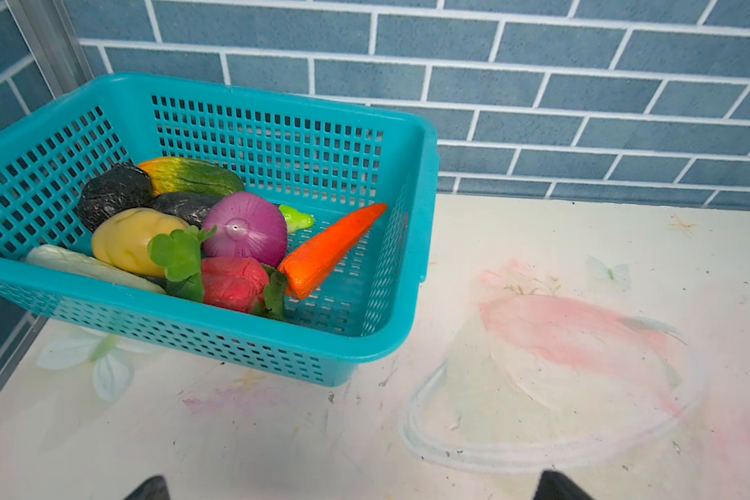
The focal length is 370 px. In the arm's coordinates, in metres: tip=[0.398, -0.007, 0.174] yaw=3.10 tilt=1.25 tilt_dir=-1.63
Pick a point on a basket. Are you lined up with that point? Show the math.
Basket: pixel (122, 307)
Where the gripper would land, going straight down: below the picture
Error right in the picture ~ -0.119 m
Error up in the picture ~ 0.102 m
Picture right, in the arm's axes = (cos(yaw), sin(yaw)) = (cos(3.10), sin(3.10)) = (-0.999, 0.042)
Picture up, in the arm's axes = (-sin(yaw), cos(yaw)) = (-0.042, -0.999)
Move = error right * picture right + error up * picture up = -0.119 * (-0.999, 0.042) + 0.102 * (-0.042, -0.999) = (0.115, -0.107) m
New position = tip + move = (0.398, -0.007) + (0.115, -0.107) = (0.513, -0.114) m
Distance to move = sqrt(0.115**2 + (-0.107)**2) = 0.157 m
Lined up (within 0.02 m)? 0.157 >= 0.02, so no
